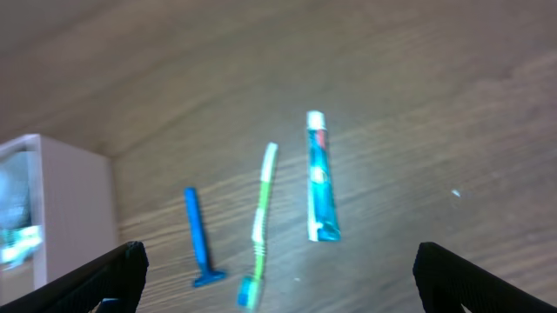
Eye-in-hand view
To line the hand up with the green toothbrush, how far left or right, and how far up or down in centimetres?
left: 2.6 centimeters, down: 17.9 centimeters

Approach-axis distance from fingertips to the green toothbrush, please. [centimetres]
approximately 14.7 centimeters

